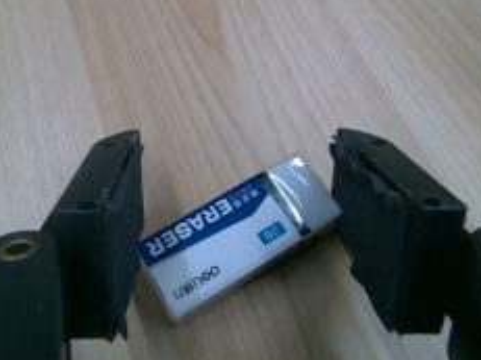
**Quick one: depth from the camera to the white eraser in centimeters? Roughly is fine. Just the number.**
10

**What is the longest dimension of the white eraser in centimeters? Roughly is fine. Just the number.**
4

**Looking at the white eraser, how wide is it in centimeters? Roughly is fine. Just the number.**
2

